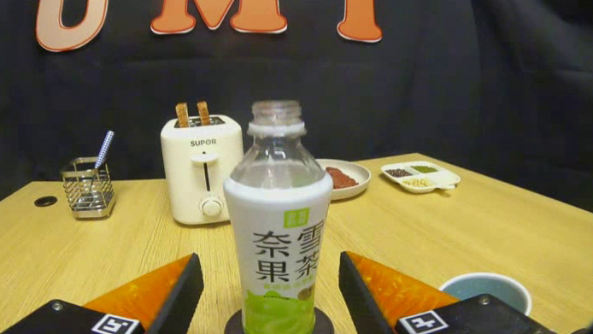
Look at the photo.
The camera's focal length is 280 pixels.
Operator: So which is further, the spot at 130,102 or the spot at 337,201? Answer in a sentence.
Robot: It would be the spot at 130,102.
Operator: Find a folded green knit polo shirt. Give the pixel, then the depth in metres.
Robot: This image doesn't seem to have a folded green knit polo shirt in it.
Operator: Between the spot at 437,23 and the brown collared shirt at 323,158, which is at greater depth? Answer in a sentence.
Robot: I'd need a view that shows the brown collared shirt, and this one doesn't.
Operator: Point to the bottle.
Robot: 278,225
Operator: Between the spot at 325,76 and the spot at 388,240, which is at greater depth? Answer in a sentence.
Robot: The spot at 325,76 is further away.
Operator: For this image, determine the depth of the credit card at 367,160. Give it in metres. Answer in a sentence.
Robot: I can't tell, because I don't see any credit card.
